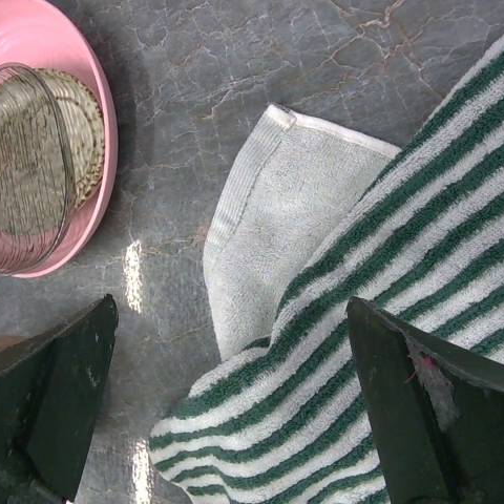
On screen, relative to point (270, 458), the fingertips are higher.
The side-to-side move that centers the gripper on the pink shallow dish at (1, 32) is 17.1 centimetres to the left.
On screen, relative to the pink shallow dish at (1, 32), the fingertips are lower.
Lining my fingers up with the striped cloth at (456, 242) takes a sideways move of 10.3 centimetres to the right.
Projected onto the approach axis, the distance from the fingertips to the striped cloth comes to 4.4 centimetres.
